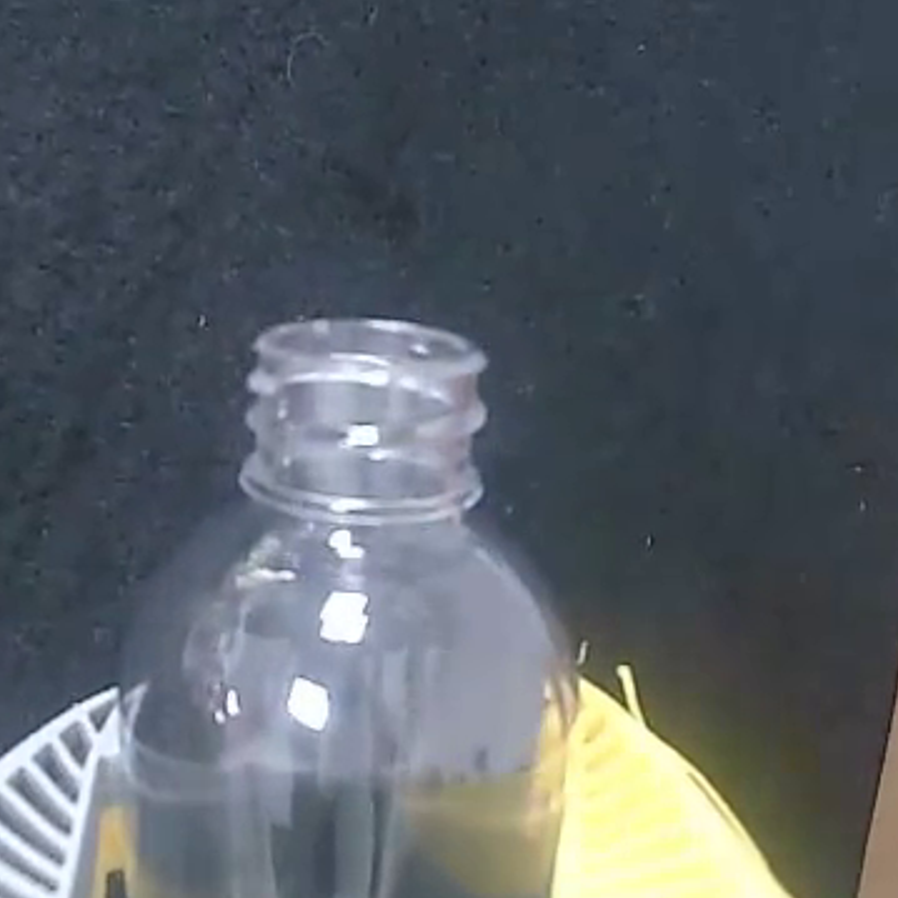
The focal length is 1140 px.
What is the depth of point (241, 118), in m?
0.216
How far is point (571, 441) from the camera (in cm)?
20.2
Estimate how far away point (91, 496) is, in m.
0.182
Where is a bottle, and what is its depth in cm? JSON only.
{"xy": [331, 841], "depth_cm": 10.2}
